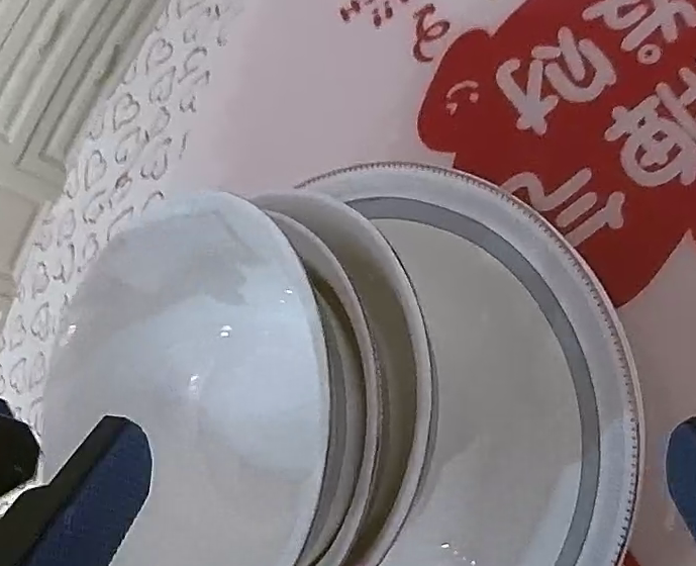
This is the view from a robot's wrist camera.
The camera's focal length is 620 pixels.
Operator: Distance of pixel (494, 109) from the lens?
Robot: Roughly 23.4 cm.
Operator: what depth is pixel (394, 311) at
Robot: Roughly 13.8 cm.
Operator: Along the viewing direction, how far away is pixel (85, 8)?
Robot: Roughly 143.2 cm.
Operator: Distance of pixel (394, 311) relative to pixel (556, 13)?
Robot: Roughly 16.5 cm.
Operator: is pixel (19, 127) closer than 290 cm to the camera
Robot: Yes.
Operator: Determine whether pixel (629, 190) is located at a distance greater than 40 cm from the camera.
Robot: No.
